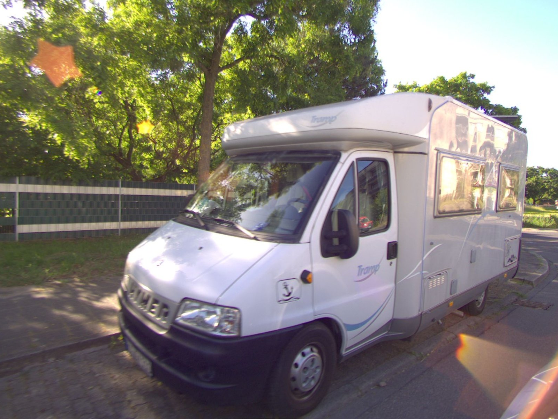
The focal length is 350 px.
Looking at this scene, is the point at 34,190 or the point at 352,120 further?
the point at 34,190

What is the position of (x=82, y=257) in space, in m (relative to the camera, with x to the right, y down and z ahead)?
(-3.42, 0.80, 5.89)

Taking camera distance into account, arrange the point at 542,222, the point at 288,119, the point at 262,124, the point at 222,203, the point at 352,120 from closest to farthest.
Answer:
the point at 352,120 → the point at 288,119 → the point at 262,124 → the point at 222,203 → the point at 542,222

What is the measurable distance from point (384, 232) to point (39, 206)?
363 inches

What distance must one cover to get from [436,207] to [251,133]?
1.94 meters

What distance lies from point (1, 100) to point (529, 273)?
10.4 meters

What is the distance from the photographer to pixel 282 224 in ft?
8.41

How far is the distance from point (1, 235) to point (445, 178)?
9.80m

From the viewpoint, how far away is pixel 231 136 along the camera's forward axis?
3776 mm

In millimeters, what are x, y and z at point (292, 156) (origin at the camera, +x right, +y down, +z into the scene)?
(121, -448, 3061)

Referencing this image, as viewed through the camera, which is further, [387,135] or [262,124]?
[262,124]

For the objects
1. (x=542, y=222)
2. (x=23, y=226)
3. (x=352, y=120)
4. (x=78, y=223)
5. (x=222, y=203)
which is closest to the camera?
(x=352, y=120)

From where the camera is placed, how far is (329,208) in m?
2.65

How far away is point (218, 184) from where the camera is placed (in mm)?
3765

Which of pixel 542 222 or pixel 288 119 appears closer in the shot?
pixel 288 119

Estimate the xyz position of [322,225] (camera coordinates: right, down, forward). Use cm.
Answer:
(32, 11, 256)

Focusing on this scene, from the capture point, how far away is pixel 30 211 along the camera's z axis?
28.5 ft

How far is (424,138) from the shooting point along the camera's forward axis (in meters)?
3.17

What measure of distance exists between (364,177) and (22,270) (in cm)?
515

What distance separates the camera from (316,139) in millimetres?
2948

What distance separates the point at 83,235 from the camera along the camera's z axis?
967cm

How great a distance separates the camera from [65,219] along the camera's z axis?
925cm

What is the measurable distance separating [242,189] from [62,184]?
27.2 feet
